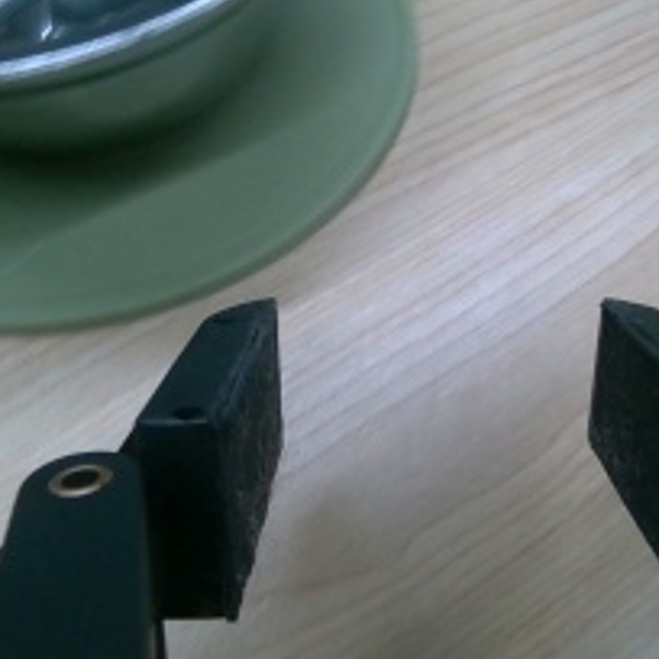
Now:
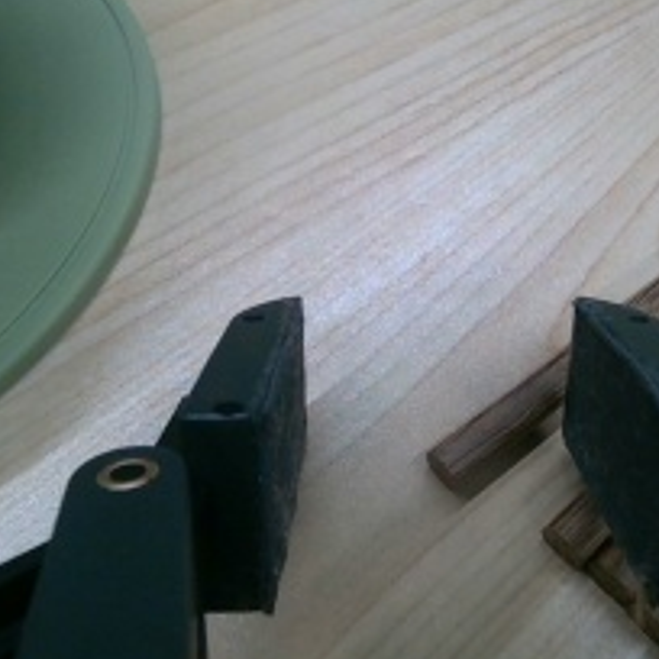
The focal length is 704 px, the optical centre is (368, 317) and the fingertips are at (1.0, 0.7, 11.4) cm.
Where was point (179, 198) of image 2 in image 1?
[435, 105]
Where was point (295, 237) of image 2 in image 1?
[529, 139]
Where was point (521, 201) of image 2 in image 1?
out of view
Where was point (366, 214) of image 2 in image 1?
[586, 126]
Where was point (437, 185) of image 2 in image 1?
[645, 106]
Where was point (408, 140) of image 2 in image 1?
[620, 70]
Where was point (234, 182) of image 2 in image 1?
[478, 96]
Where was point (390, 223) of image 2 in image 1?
[604, 135]
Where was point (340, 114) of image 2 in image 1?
[564, 48]
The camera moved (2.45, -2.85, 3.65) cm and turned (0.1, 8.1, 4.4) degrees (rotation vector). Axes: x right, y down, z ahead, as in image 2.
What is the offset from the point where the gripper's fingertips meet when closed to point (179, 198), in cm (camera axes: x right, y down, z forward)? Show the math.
In image 1: (435, 105)
Lens distortion: small
Without the rotation = (435, 105) rotated by (-0.1, -8.1, -4.4) degrees = (319, 106)
Parallax in x = 319 - 179 = 140 px
Pixels from centre = 319 - 368 = -49 px
Depth = (focal length · move right - pixels from centre · move ahead) / parallax = (704 · 2.45 - (-49) · 3.65) / 140 = (1724.8 - (-178.85)) / 140 = 1903.65 / 140 = 13.6 cm
Right of the camera = (x - centre x) · depth / focal length = (179 - 368) · 13.6 / 704 = -3.7 cm
Down from the camera = (y - centre y) · depth / focal length = (198 - 317) · 13.6 / 704 = -2.3 cm
From the fingertips = (right, down, depth) - fingertips = (-3.7, -2.3, 13.6) - (1.0, 0.7, 11.4) = (-4.7, -3.0, 2.2) cm
Between the fingers? no
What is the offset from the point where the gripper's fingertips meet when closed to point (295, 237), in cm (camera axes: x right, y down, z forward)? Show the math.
In image 1: (529, 139)
Lens distortion: small
Without the rotation = (529, 139) rotated by (-0.1, -8.1, -4.4) degrees = (413, 136)
Parallax in x = 413 - 295 = 118 px
Pixels from centre = 413 - 368 = 45 px
Depth = (focal length · move right - pixels from centre · move ahead) / parallax = (704 · 2.45 - 45 · 3.65) / 118 = (1724.8 - 164.25) / 118 = 1560.55 / 118 = 13.2 cm
Right of the camera = (x - centre x) · depth / focal length = (295 - 368) · 13.2 / 704 = -1.4 cm
Down from the camera = (y - centre y) · depth / focal length = (237 - 317) · 13.2 / 704 = -1.5 cm
From the fingertips = (right, down, depth) - fingertips = (-1.4, -1.5, 13.2) - (1.0, 0.7, 11.4) = (-2.4, -2.2, 1.8) cm
Between the fingers? no
